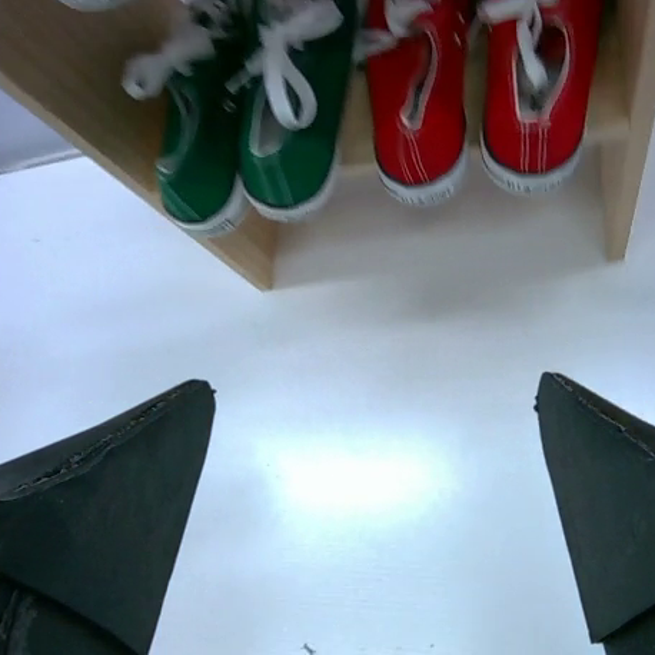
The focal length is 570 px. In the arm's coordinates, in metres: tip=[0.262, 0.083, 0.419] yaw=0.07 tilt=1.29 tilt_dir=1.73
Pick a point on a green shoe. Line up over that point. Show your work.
Green shoe: pixel (293, 79)
Spot straight below the gripper: (513, 507)
Offset right in the image: about -0.083 m
Offset up in the image: about 0.225 m
Image right, in the arm's axes = (cos(yaw), sin(yaw)) = (cos(0.07), sin(0.07)) = (0.998, 0.070)
Image up, in the arm's axes = (-sin(yaw), cos(yaw)) = (-0.070, 0.998)
Move = offset right * image right + offset up * image up = -0.083 * (0.998, 0.070) + 0.225 * (-0.070, 0.998) = (-0.099, 0.219) m
Target = tip + move = (0.262, 0.083) + (-0.099, 0.219) = (0.163, 0.302) m
Length of the move = sqrt((-0.099)^2 + 0.219^2) = 0.240 m
Already lined up (within 0.02 m)? 0.240 >= 0.02, so no
